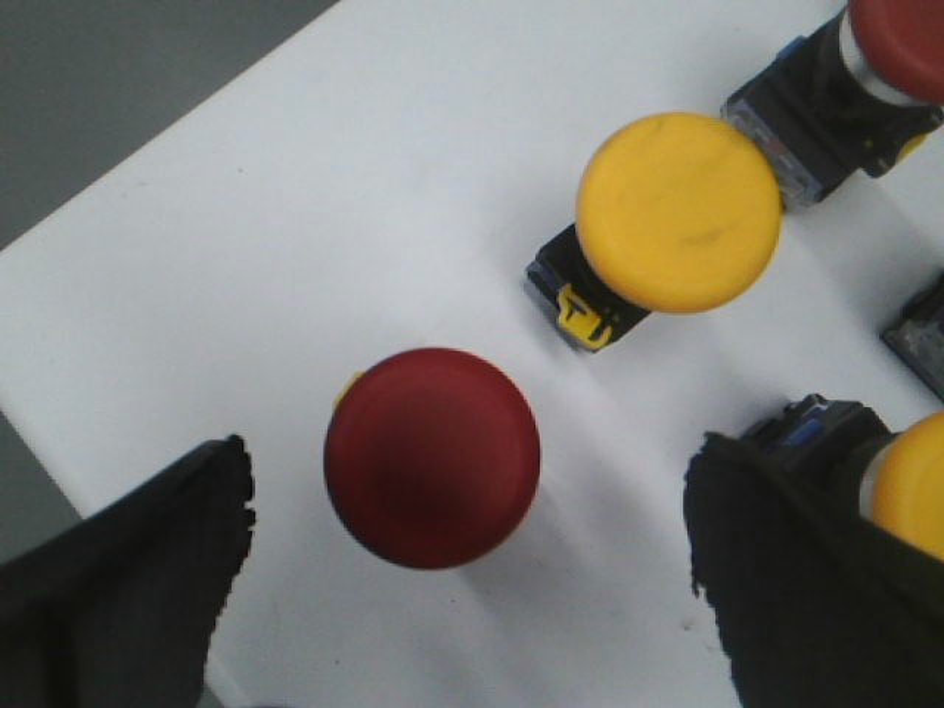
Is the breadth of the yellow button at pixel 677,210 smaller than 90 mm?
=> yes
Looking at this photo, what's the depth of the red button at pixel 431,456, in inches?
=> Close to 5.0 in.
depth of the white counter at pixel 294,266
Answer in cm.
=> The depth is 20.6 cm.
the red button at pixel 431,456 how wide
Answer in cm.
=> 3.8 cm wide.
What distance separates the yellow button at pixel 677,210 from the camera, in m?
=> About 0.135 m.
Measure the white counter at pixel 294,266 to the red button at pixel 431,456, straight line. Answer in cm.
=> roughly 9.9 cm
